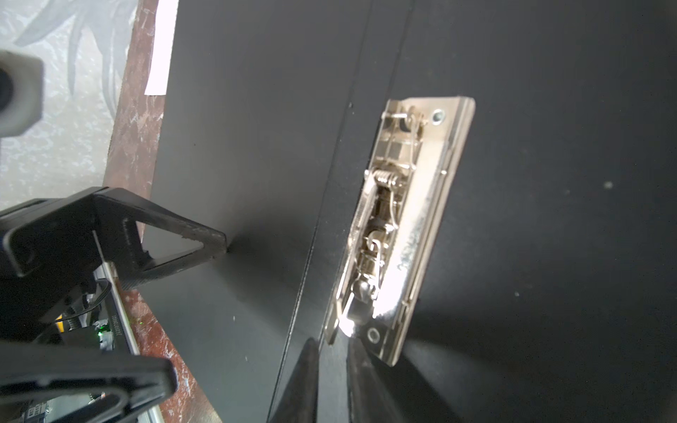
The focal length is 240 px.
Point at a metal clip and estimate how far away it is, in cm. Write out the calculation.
Pixel: (424, 128)
Opposite edges: (356, 209), (436, 233)
Span in pixels = √((436 − 356)² + (233 − 209)²) = 84 px
True span ≈ 3.4 cm
Depth = focal length × true span / span in pixels = 240 × 3.4 / 84 = 9.7 cm
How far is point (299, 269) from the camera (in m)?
0.129
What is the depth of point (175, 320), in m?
0.213
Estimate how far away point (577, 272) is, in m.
0.067
